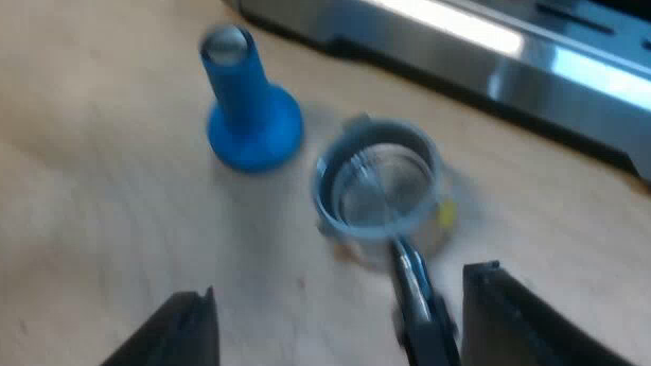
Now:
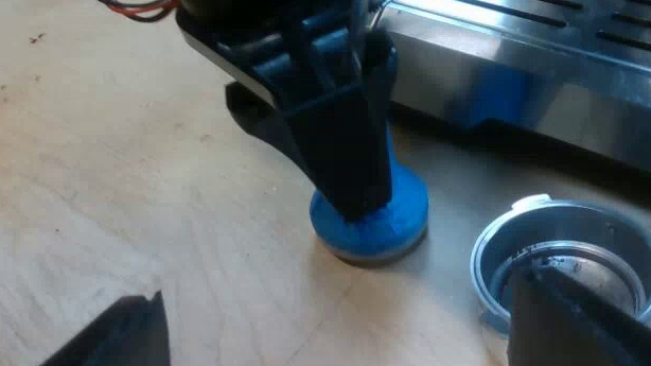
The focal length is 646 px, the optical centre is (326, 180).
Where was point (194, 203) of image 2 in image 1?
[96, 120]
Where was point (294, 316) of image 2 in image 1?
[194, 217]
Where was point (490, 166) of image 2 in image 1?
[348, 71]
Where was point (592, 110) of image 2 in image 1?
[418, 34]
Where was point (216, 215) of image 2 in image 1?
[118, 132]
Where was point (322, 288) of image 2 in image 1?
[215, 191]
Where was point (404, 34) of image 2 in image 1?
out of view
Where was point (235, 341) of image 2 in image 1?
[149, 241]
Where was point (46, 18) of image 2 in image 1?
out of view
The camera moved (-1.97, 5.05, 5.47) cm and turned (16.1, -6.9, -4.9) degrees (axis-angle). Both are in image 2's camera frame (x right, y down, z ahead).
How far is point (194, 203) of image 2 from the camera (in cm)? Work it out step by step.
In image 1: (96, 120)
Lens distortion: small
Without the rotation = (96, 120) rotated by (-16.1, 6.9, 4.9) degrees = (177, 286)
Disparity in y = 286 − 203 = 83 px
Pixels from centre = 286 − 180 = 106 px
Depth = (focal length × move down − pixels from centre × move ahead) ÷ disparity = (646 × 5.05 − 106 × 5.47) ÷ 83 = (3262.3 − 579.82) ÷ 83 = 2682.48 ÷ 83 = 32.3 cm
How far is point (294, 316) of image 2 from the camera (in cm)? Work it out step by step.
In image 1: (194, 217)
Lens distortion: small
Without the rotation = (194, 217) rotated by (-16.1, 6.9, 4.9) degrees = (258, 396)
Disparity in y = 396 − 316 = 80 px
Pixels from centre = 396 − 180 = 216 px
Depth = (focal length × move down − pixels from centre × move ahead) ÷ disparity = (646 × 5.05 − 216 × 5.47) ÷ 80 = (3262.3 − 1181.52) ÷ 80 = 2080.78 ÷ 80 = 26.0 cm
